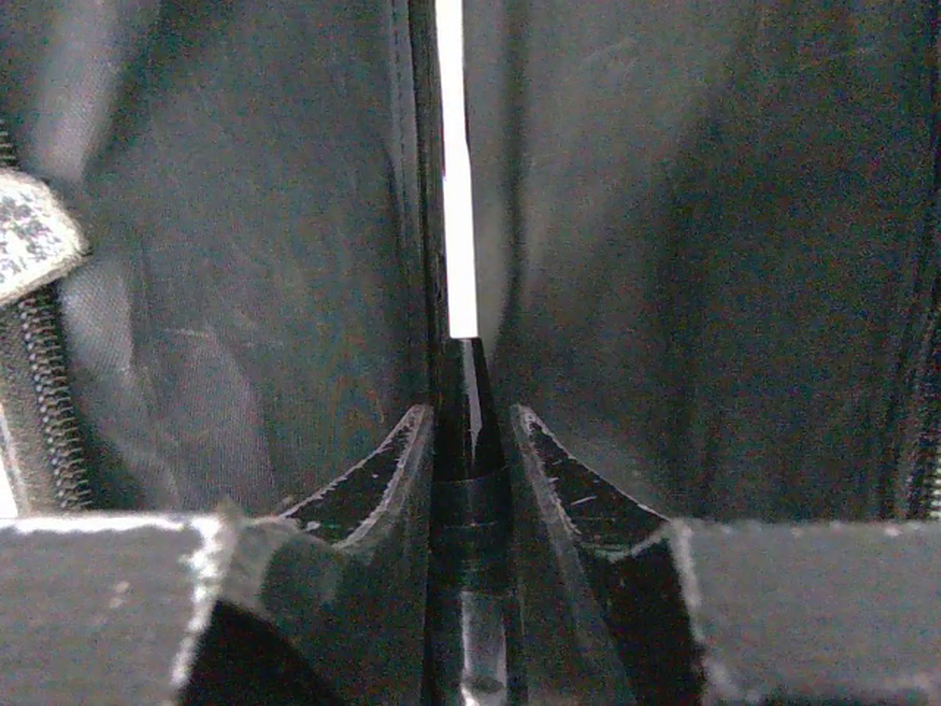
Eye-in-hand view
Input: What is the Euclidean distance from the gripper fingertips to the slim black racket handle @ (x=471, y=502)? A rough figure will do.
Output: 0.03 meters
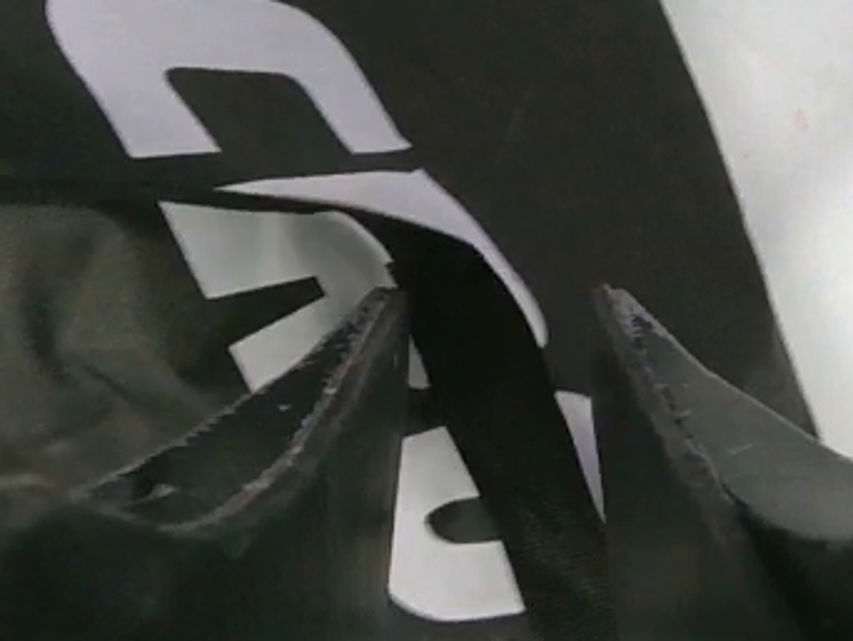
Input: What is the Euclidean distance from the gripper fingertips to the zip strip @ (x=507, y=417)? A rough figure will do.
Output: 0.06 meters
